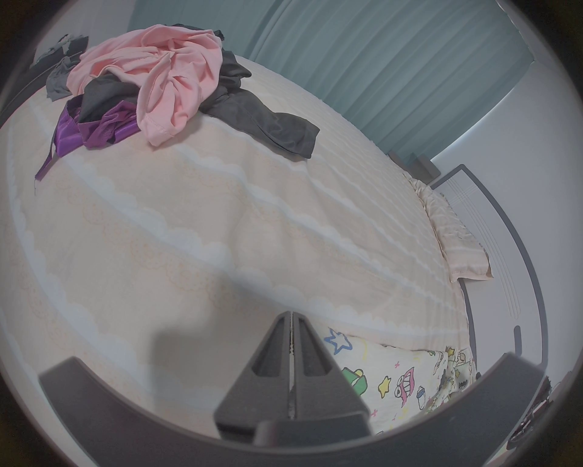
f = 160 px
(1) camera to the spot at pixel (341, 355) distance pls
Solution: 0.101 m.
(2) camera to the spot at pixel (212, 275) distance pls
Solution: 0.090 m.
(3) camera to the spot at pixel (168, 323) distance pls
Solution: 0.065 m.
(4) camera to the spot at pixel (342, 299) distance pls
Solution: 0.133 m.
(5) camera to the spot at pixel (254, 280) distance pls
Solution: 0.104 m.
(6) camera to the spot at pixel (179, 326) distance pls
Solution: 0.068 m.
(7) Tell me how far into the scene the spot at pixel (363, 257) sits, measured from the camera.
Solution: 0.179 m.
